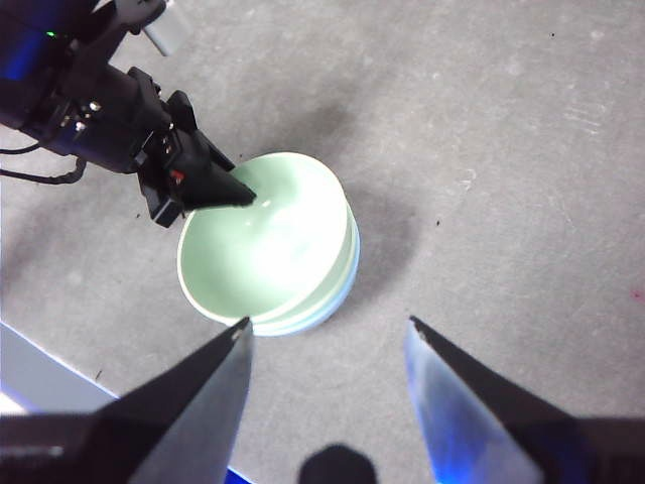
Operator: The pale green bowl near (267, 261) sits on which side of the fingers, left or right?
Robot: Left
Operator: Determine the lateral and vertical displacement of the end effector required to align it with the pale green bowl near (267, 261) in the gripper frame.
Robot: 5.1 cm left, then 7.9 cm down
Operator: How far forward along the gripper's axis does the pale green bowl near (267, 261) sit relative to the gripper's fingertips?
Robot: 22.7 cm
